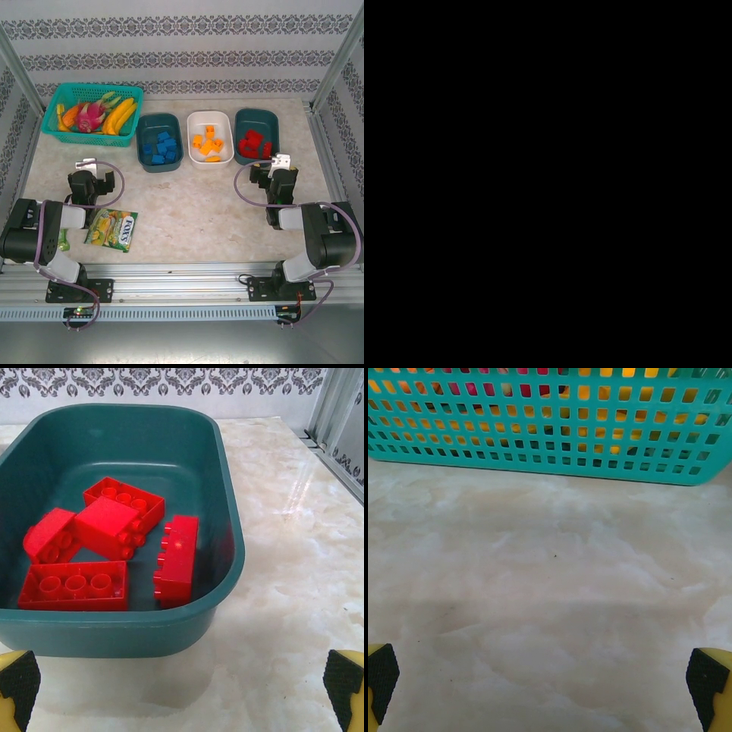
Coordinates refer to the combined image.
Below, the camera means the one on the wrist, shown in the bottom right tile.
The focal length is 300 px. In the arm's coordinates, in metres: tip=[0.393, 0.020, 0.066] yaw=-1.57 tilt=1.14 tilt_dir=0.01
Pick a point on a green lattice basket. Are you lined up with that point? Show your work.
Green lattice basket: at (544, 436)
Where the gripper would land if lowered straight down: (544, 703)
Gap right in the picture ≈ 0.002 m
Gap up in the picture ≈ 0.149 m
Picture right, in the arm's axes = (cos(yaw), sin(yaw)) = (cos(-1.57), sin(-1.57)) = (0.001, -1.000)
Picture up, in the arm's axes = (-sin(yaw), cos(yaw)) = (1.000, 0.001)
Move = gap right × picture right + gap up × picture up = 0.002 × (0.001, -1.000) + 0.149 × (1.000, 0.001) = (0.149, -0.002) m
Target = tip + move = (0.393, 0.020) + (0.149, -0.002) = (0.542, 0.018) m
Distance to move = √(0.149² + (-0.002)²) = 0.149 m
Lined up (within 0.02 m)? 0.149 ≥ 0.02, so no
